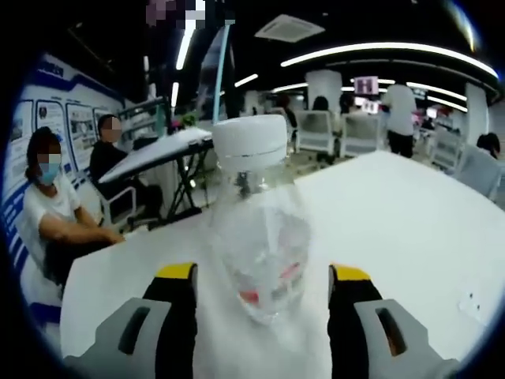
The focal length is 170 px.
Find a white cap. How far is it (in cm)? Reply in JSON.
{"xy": [251, 142], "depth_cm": 6.3}
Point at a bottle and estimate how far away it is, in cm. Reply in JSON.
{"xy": [260, 228], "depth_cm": 7.5}
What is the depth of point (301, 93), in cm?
433.5
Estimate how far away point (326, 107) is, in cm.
167.1
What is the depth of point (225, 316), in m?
0.143
